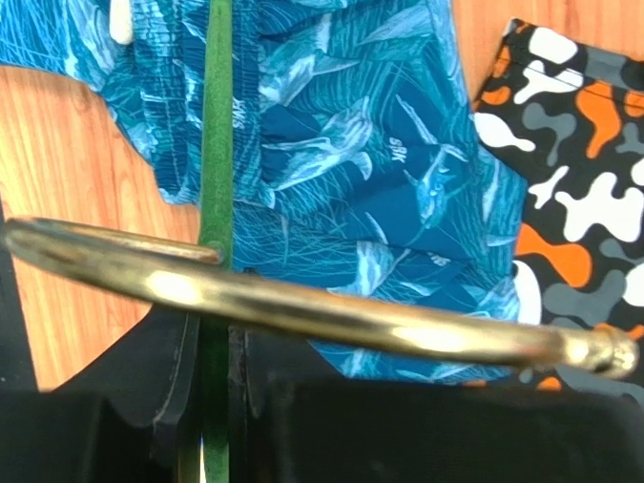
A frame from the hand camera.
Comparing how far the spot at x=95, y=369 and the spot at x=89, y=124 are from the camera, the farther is the spot at x=89, y=124.
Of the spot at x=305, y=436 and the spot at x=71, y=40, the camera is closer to the spot at x=305, y=436.
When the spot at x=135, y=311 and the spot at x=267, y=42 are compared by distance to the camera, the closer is the spot at x=267, y=42.
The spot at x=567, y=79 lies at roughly 16 in from the camera.
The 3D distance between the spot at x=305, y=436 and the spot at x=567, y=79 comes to 17 in.
